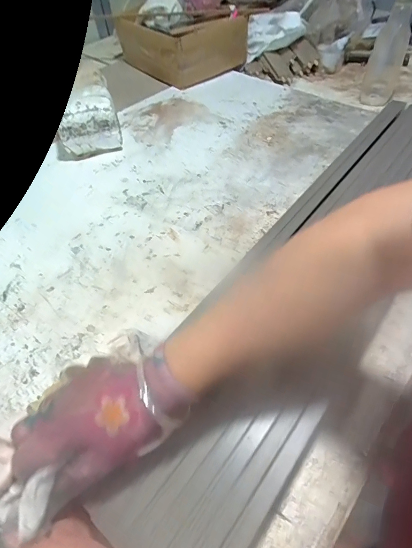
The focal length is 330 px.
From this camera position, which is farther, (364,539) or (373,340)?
(364,539)

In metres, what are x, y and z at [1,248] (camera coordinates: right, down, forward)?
(-0.355, -0.045, 0.576)

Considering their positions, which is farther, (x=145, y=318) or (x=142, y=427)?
(x=145, y=318)

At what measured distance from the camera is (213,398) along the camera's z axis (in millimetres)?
312

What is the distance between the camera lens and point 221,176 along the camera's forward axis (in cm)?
67.9

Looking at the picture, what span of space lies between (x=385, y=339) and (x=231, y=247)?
0.258 m

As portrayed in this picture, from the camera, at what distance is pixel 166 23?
1024mm

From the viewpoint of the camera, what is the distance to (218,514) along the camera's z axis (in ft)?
0.899

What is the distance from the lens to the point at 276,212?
60.0cm

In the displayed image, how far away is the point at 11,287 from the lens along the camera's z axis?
0.517m

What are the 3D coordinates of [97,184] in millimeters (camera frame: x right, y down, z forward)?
(-223, -186, 683)

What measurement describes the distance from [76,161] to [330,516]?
29.92 inches

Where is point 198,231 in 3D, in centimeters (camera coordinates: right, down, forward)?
(-1.3, -7.5, 57.6)

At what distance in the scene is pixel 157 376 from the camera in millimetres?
257

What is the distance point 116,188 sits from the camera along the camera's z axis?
0.671 metres

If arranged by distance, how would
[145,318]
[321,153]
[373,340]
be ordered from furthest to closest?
[321,153]
[145,318]
[373,340]

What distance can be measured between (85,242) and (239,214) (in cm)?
27.4

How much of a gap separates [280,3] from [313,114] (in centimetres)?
101.9

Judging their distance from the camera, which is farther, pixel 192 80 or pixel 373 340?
pixel 192 80

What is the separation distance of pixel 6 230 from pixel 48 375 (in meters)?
0.323

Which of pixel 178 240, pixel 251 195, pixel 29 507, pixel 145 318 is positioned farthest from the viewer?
pixel 251 195

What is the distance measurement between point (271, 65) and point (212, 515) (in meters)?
1.197

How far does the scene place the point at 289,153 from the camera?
28.94 inches
